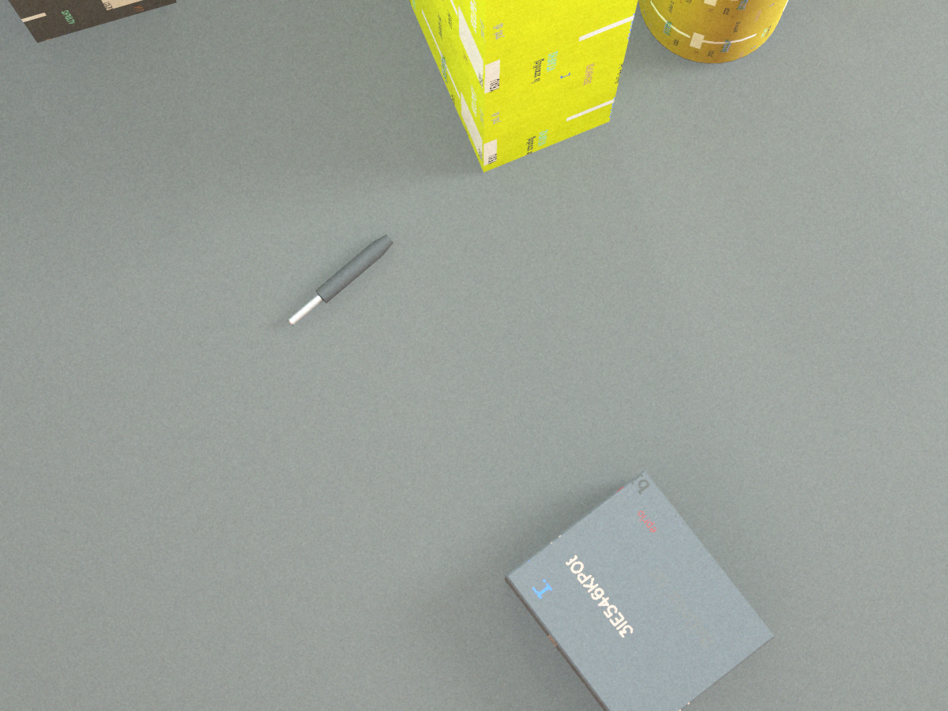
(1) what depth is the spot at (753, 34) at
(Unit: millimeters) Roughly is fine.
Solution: From the viewpoint of this photo, the spot at (753, 34) is 799 millimetres away.
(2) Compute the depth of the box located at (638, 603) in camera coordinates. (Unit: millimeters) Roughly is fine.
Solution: From where the picture was taken, the box located at (638, 603) is about 761 millimetres away.
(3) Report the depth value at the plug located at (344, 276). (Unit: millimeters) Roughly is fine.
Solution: The camera is separated from the plug located at (344, 276) by 807 millimetres.
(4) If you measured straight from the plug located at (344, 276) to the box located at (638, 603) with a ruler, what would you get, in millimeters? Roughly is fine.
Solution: Straight-line distance, the plug located at (344, 276) to the box located at (638, 603): 191 millimetres.
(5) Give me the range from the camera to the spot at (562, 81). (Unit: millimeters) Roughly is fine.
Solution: The scene depth at the spot at (562, 81) is 739 millimetres.
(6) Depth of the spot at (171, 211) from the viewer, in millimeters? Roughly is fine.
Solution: From the viewpoint of this photo, the spot at (171, 211) is 820 millimetres away.
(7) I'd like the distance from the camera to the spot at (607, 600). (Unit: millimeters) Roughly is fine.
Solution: Along the camera's viewing axis, the spot at (607, 600) is 762 millimetres out.
